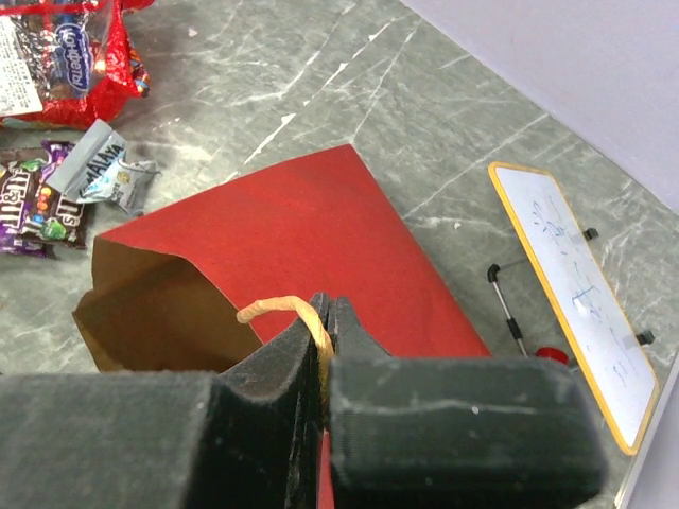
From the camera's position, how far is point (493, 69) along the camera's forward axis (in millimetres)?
635

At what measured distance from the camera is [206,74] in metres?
0.542

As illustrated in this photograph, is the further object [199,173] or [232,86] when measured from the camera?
[232,86]

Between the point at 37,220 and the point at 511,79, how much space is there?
648 mm

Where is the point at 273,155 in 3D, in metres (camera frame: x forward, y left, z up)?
(0.527, 0.094, 0.122)

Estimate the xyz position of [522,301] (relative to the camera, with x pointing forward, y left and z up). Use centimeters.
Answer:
(53.5, -22.5, -6.5)

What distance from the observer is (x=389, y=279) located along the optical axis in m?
0.313

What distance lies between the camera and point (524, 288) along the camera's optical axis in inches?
21.28

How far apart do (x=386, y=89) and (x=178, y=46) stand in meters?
0.285

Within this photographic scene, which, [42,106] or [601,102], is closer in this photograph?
[42,106]

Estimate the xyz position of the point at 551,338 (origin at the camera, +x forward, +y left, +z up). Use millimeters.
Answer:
(528, -259, -111)

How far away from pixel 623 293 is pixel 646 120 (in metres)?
0.237

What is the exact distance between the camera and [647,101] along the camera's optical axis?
540 millimetres

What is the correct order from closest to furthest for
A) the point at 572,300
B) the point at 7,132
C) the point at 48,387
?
the point at 48,387
the point at 572,300
the point at 7,132

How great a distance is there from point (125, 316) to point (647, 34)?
0.622 metres

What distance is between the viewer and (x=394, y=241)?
0.355 metres

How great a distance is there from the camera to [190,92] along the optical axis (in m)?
0.531

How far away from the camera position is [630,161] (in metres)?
0.619

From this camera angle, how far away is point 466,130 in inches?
23.39

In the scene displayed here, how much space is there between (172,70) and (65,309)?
1.048ft

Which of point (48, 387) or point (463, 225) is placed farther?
point (463, 225)

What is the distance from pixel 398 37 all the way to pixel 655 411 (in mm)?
626

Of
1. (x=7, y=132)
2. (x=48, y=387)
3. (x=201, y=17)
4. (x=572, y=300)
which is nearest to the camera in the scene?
(x=48, y=387)
